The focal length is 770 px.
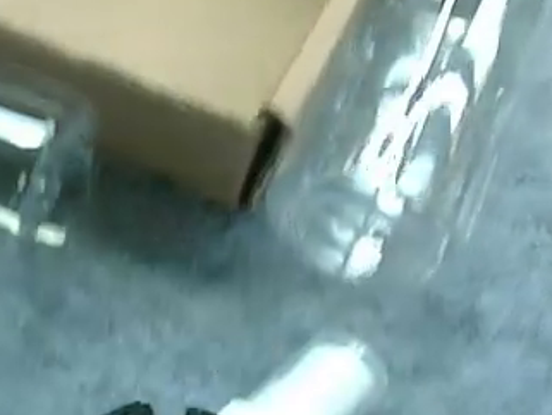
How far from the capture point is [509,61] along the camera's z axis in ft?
0.669

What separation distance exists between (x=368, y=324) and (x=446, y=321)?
0.017 meters

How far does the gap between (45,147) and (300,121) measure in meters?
0.046

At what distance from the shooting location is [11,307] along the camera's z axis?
153 millimetres

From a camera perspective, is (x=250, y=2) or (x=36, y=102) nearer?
(x=36, y=102)

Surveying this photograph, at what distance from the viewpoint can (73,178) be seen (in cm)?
15.4

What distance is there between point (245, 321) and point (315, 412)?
2.9 cm

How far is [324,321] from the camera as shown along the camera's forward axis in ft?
0.534

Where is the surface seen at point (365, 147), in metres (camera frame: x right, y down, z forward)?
(0.021, -0.014, 0.185)

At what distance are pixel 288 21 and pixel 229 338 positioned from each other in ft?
0.269

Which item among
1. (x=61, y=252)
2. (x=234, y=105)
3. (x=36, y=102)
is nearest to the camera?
(x=36, y=102)

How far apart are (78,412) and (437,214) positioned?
90 millimetres

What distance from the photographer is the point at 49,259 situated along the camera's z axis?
0.159 metres

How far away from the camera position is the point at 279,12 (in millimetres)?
197

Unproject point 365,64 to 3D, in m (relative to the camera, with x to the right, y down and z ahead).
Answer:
(0.022, -0.035, 0.196)

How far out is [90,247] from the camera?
0.530ft

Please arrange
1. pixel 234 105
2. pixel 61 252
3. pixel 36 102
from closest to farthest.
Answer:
pixel 36 102, pixel 61 252, pixel 234 105

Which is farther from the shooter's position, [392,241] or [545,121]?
[545,121]

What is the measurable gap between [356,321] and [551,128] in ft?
0.238

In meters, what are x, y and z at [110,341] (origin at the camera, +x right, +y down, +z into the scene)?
(-0.033, 0.027, 0.153)

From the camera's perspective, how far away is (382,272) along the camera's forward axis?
17.0 centimetres

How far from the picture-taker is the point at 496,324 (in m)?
0.169
